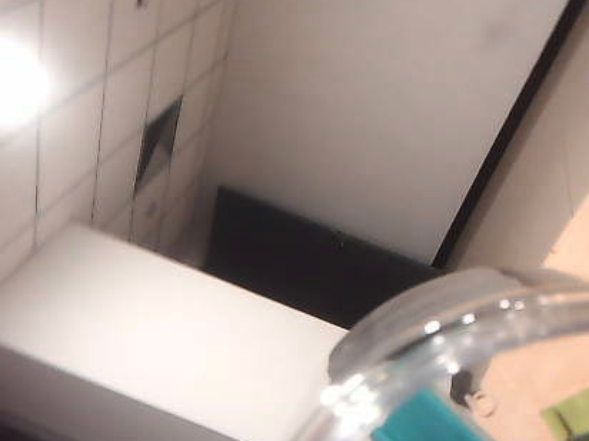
(1) How far does the camera sit from the spot at pixel (173, 189)? Use m.
Solution: About 3.77 meters.
(2) I'm wondering how far the spot at pixel (173, 189) is from the spot at pixel (90, 376). Use m.
Solution: They're about 1.49 meters apart.
(3) the depth at the spot at pixel (255, 153)? Use m.
Solution: About 3.95 meters from the camera.
(4) I want to know how far the spot at pixel (90, 376) is from the camera. Use m.
Solution: Roughly 2.50 meters.
